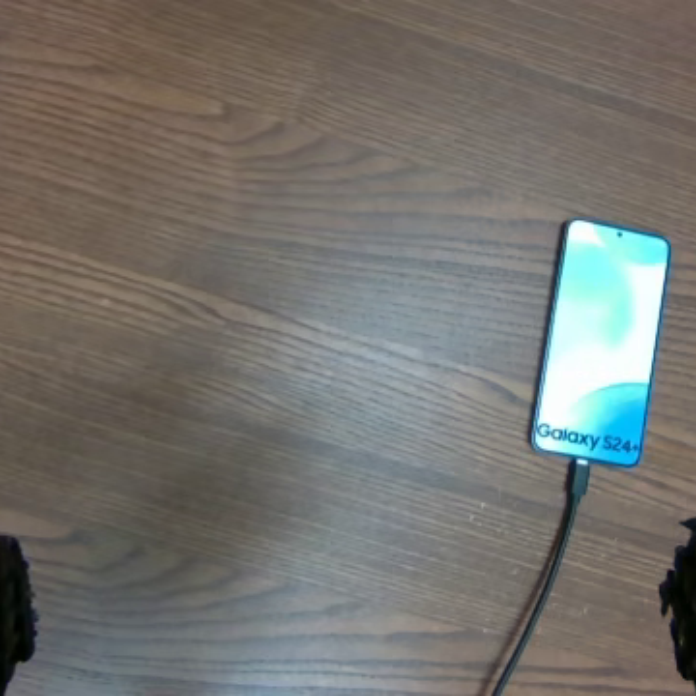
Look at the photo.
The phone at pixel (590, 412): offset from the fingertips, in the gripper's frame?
Right 169 mm, then down 146 mm, then forward 280 mm
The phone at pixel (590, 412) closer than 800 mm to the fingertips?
Yes
